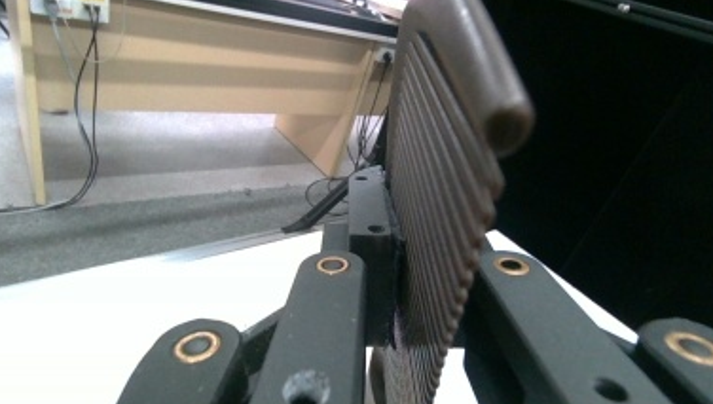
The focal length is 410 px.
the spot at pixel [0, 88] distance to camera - 1.87 metres
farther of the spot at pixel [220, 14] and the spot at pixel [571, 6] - the spot at pixel [220, 14]
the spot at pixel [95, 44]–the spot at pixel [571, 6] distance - 1.31 metres
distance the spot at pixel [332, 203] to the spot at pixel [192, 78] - 0.67 metres
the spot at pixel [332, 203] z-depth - 1.63 metres
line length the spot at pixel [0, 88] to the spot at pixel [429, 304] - 2.50 metres
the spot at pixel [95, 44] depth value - 1.15 metres
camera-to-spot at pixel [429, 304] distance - 0.07 metres
